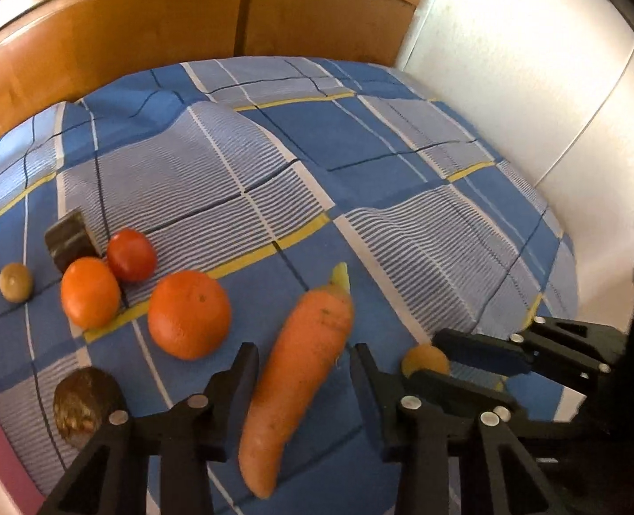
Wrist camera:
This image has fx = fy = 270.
The picture puts the surface at (205, 271) at a depth of 14 cm.
The depth offset of the surface at (94, 214) relative to the surface at (164, 368) is 3 cm.
From where the picture was taken, the surface at (78, 330) is about 10 cm away.
